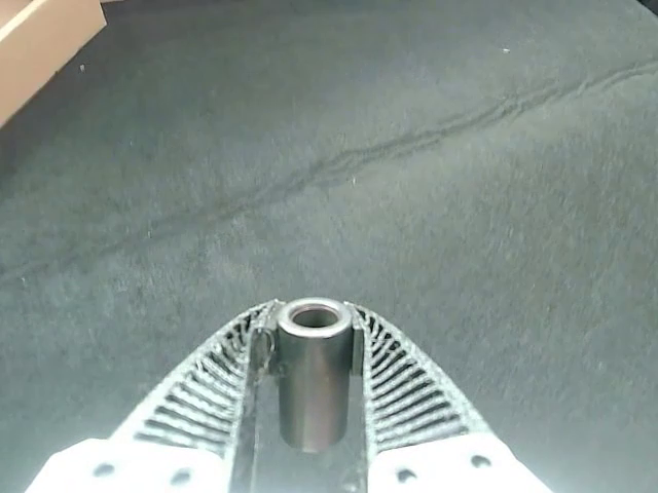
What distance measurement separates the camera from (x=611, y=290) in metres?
0.270

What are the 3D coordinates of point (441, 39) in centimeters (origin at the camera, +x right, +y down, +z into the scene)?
(9.1, -15.7, 36.8)

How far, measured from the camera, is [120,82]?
12.01 inches

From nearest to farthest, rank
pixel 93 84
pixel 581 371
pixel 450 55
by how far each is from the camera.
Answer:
1. pixel 581 371
2. pixel 93 84
3. pixel 450 55

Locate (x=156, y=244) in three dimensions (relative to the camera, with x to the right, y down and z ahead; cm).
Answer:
(-9.0, 0.3, 25.1)

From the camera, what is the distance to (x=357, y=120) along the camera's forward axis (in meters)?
0.315

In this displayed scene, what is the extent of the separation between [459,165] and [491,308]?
99 mm

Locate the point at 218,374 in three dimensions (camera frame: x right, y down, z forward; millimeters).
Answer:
(-22, 28, 99)

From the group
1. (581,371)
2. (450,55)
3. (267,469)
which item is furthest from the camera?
(450,55)

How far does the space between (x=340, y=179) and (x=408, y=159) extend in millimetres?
49

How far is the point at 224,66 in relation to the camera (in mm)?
325

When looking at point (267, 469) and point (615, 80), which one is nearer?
point (267, 469)

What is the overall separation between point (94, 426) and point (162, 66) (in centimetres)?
22.9

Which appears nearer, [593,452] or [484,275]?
[593,452]

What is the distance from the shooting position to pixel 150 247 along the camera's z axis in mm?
250

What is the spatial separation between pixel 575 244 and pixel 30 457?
0.301 m

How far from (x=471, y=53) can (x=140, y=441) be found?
1.194ft

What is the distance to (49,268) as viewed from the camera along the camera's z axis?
237 mm

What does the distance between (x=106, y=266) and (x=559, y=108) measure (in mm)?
320

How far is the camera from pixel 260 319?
12.0 cm

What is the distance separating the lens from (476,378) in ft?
0.775

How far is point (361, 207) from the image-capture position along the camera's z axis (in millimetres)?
279

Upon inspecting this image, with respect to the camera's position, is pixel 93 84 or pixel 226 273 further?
pixel 93 84
